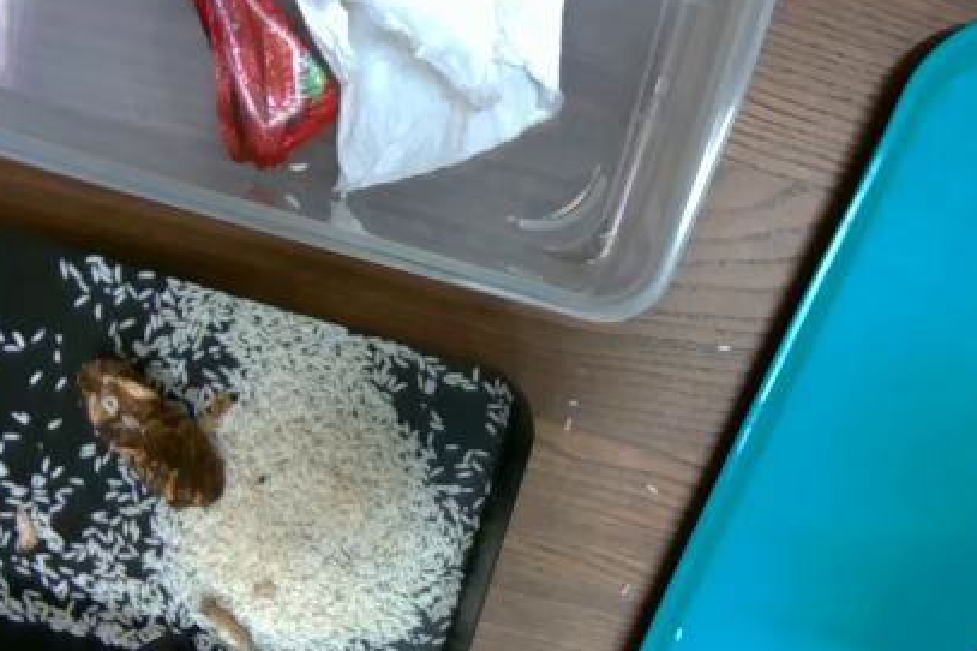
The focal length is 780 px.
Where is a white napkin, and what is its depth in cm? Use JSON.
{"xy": [438, 56], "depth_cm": 26.6}
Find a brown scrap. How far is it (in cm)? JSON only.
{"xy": [147, 431], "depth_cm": 30.5}
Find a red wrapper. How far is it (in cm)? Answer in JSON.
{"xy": [255, 66], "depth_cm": 27.2}
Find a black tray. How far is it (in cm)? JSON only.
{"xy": [500, 426], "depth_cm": 32.9}
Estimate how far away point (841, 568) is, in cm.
34.8
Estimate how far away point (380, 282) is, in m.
0.32
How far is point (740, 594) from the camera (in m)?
0.35
